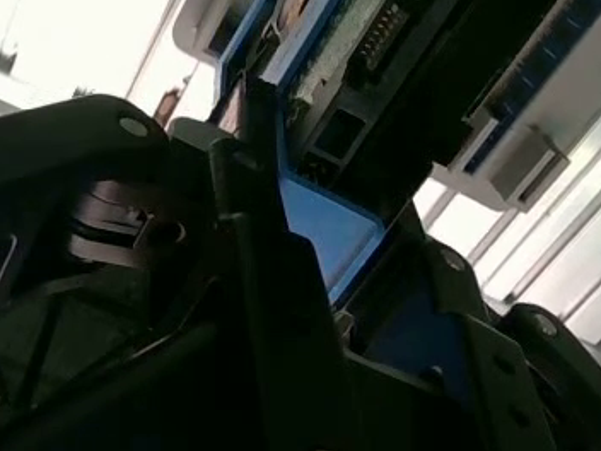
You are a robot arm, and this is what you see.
Is pixel (x=60, y=171) or pixel (x=424, y=219) the nearer one?
Answer: pixel (x=60, y=171)
Looking at this photo, what's the depth of pixel (x=93, y=195)? I need it in cm.
Answer: 10.5 cm
Estimate depth: pixel (x=425, y=11). I need it in cm.
Answer: 11.9 cm
Which is the far one, pixel (x=287, y=303) or pixel (x=407, y=304)?
Answer: pixel (x=407, y=304)
